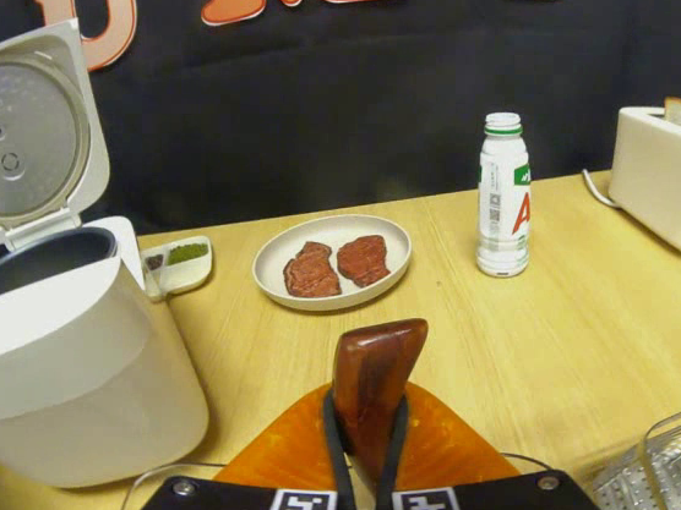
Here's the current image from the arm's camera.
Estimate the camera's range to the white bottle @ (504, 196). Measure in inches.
about 14.9 in

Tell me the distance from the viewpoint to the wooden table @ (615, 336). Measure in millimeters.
about 298 mm

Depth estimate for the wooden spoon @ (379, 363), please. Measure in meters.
about 0.107 m

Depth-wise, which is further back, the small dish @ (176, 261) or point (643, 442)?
the small dish @ (176, 261)

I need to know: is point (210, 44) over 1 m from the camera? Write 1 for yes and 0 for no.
0

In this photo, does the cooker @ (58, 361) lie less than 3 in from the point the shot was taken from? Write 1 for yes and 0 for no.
0

